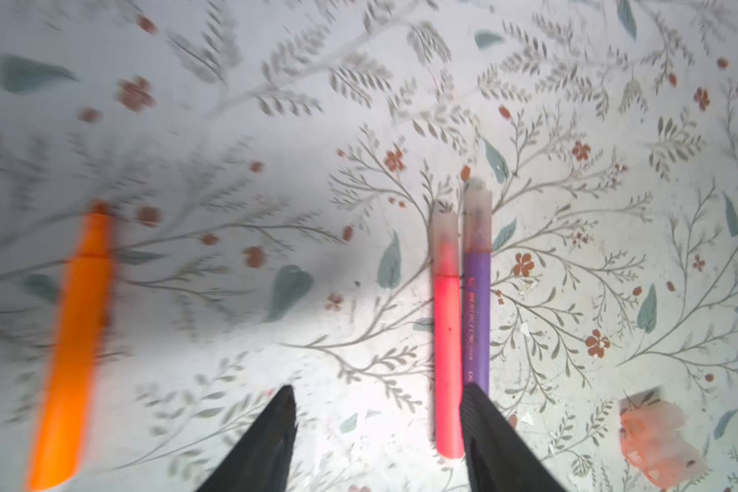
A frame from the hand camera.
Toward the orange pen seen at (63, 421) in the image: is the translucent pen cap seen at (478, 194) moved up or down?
down
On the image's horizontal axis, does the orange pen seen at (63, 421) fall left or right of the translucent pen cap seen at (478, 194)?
left
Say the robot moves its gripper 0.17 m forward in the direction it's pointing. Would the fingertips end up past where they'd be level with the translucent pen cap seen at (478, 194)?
yes
